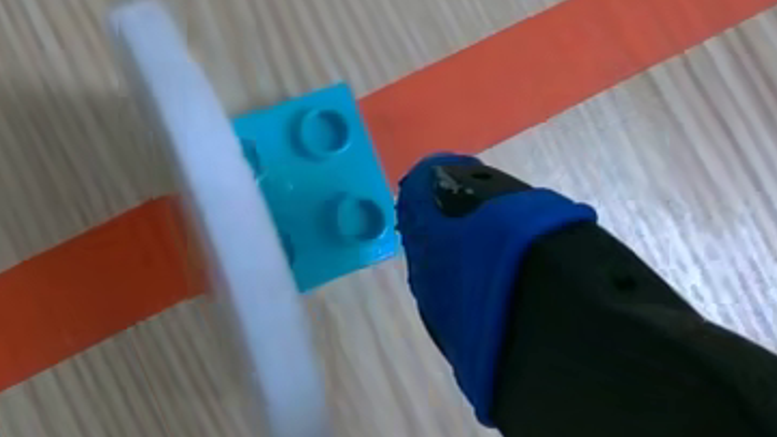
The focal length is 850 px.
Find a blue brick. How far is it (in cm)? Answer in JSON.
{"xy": [306, 145], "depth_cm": 16.2}
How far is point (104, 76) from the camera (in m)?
0.166
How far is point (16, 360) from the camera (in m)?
0.158
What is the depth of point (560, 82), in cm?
17.1
